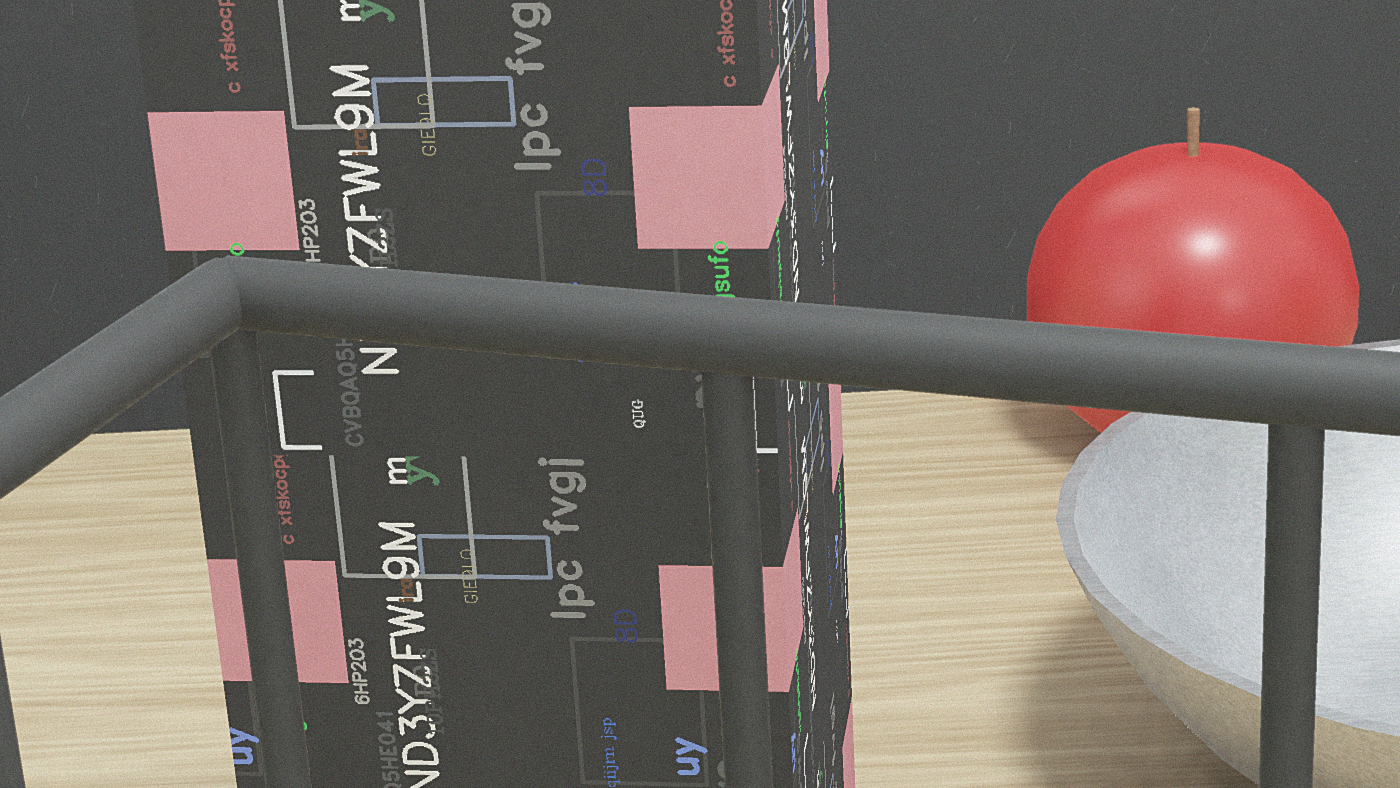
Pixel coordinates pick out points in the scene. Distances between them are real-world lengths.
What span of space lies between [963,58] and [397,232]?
0.62 metres

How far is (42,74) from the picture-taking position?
918mm

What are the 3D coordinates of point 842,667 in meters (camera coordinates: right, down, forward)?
(0.020, 0.039, 0.399)

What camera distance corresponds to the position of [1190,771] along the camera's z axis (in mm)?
495

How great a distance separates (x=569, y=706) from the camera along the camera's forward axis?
0.34m

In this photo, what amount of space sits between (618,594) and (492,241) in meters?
0.05

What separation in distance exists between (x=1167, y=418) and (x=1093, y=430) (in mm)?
111

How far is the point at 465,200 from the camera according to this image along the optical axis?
12.42 inches

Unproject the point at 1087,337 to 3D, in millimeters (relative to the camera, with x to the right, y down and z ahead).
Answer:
(32, -5, 235)

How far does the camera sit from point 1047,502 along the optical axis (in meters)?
0.60

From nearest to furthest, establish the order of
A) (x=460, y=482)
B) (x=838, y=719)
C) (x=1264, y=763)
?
1. (x=1264, y=763)
2. (x=460, y=482)
3. (x=838, y=719)

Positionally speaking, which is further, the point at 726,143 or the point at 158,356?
the point at 726,143

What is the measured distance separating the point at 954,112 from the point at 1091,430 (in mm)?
309

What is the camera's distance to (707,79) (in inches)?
12.05

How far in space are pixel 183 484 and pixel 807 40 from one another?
0.32 meters

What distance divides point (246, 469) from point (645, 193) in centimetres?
6.3

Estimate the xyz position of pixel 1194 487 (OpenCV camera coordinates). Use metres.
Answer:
(0.092, 0.017, 0.525)

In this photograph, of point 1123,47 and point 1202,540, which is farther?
point 1123,47

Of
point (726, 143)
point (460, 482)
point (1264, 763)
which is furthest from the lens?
point (460, 482)

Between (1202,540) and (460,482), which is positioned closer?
(460,482)

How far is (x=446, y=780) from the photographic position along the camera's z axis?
1.133 feet

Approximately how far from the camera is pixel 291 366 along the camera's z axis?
32.6 centimetres

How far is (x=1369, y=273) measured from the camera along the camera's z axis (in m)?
0.95
